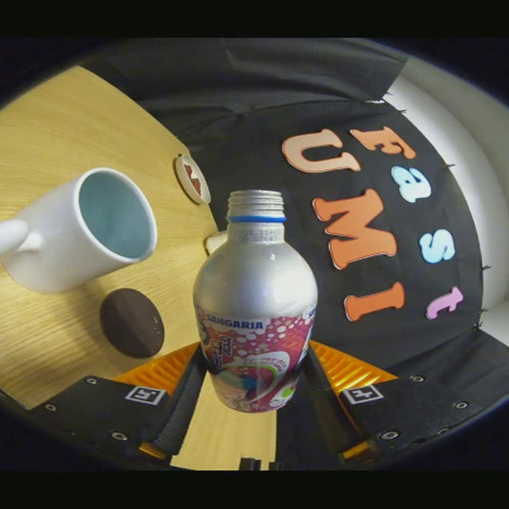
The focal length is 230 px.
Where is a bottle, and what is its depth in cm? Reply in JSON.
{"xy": [256, 287], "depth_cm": 10.1}
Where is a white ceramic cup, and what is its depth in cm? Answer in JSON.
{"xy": [83, 232], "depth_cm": 9.5}
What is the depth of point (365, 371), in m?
0.095
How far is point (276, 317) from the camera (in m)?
0.101
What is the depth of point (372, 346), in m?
0.798
